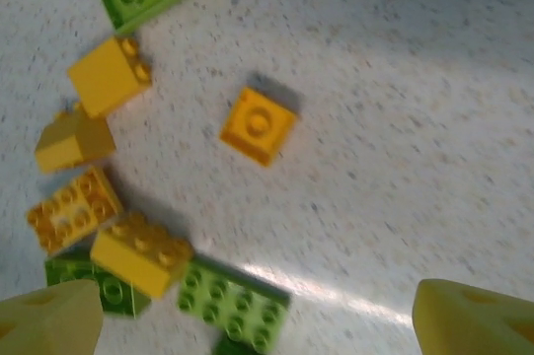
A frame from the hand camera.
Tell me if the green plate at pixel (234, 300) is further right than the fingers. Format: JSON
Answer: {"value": false}
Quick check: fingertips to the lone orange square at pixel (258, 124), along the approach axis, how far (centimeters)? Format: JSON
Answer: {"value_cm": 11.7}
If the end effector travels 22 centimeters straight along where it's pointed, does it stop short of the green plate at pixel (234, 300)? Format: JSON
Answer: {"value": false}
